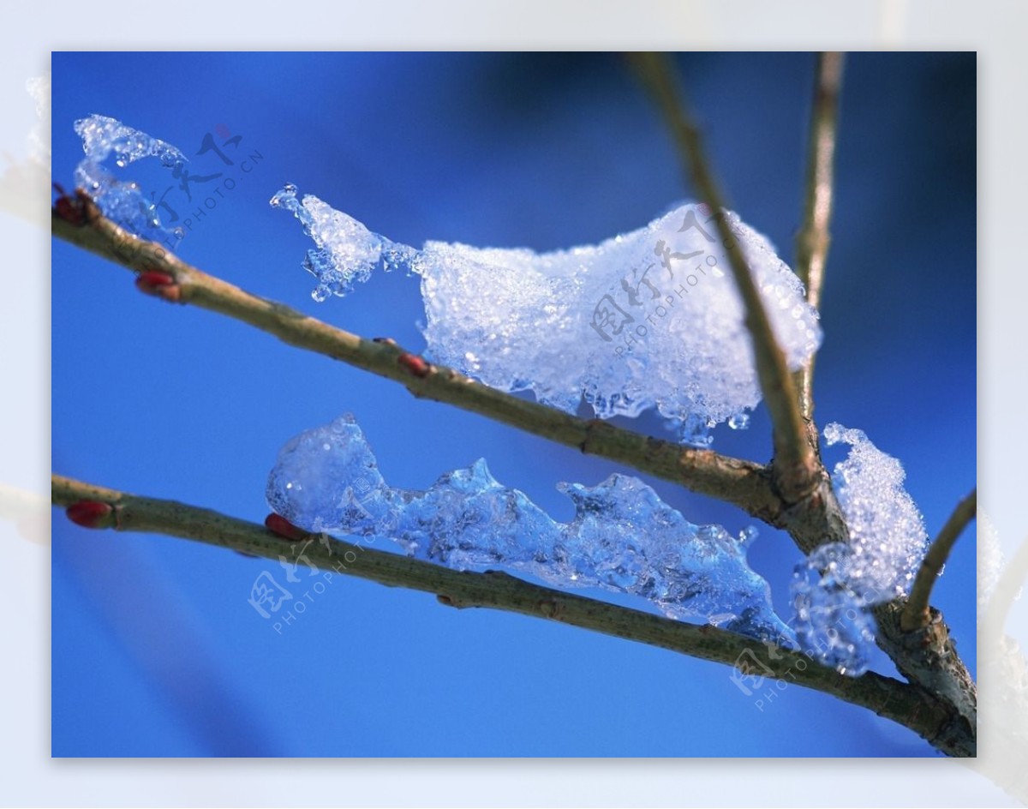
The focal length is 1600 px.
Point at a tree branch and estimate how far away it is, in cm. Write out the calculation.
Pixel: (514, 598)
Opposite edges: (51, 488), (946, 710)
Apparent span = √((946 - 51)² + (710 - 488)²) = 922 px
Actual span ≈ 11.6 cm
Distance from the camera = focal length × actual span / apparent span = 1600 × 11.6 / 922 = 20.1 cm
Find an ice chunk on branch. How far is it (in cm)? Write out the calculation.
Pixel: (588, 313)
Opposite edges: (304, 263), (814, 350)
Apparent span = √((814 - 304)² + (350 - 263)²) = 517 px
Actual span ≈ 7.0 cm
Distance from the camera = focal length × actual span / apparent span = 1600 × 7.0 / 517 = 21.7 cm
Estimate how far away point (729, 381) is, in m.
0.21
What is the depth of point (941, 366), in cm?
24.6
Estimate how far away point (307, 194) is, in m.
0.24
